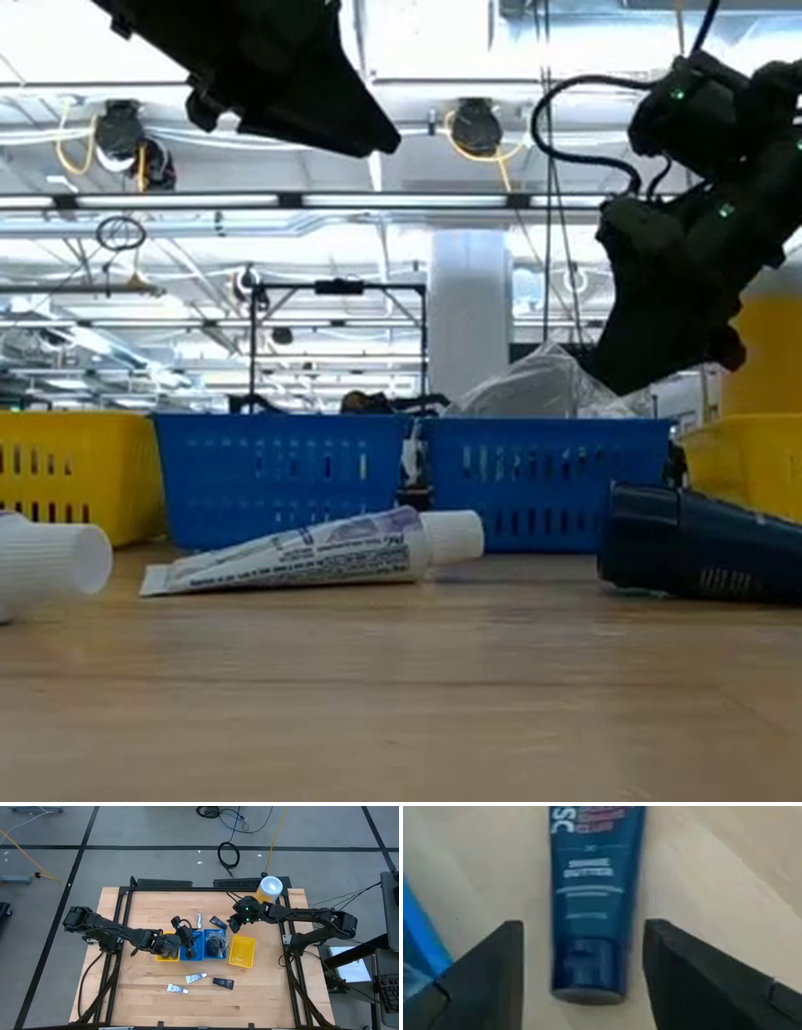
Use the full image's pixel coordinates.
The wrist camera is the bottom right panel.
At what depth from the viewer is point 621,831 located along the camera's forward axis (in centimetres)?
20.1

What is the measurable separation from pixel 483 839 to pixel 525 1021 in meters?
0.084

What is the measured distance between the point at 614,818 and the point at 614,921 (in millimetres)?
48

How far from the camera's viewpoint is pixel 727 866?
204mm

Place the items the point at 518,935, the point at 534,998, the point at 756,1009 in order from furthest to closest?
the point at 534,998
the point at 518,935
the point at 756,1009

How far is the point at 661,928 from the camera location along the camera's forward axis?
10.3 centimetres

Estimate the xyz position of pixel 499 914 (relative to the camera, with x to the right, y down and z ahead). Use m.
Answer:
(-0.045, -0.002, 0.214)

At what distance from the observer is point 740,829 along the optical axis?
0.206 m

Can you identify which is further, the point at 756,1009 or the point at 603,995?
the point at 603,995

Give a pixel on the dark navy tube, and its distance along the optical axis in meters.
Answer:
[595, 880], 0.189 meters

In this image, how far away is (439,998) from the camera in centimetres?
6.8

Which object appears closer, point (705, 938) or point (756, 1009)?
point (756, 1009)

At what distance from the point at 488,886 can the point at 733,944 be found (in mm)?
104

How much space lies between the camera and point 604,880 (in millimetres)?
189

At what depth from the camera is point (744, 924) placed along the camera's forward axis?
0.198m

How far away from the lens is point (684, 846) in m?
0.208

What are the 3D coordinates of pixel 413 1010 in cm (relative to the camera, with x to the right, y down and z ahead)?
(-2.5, 1.2, 6.4)
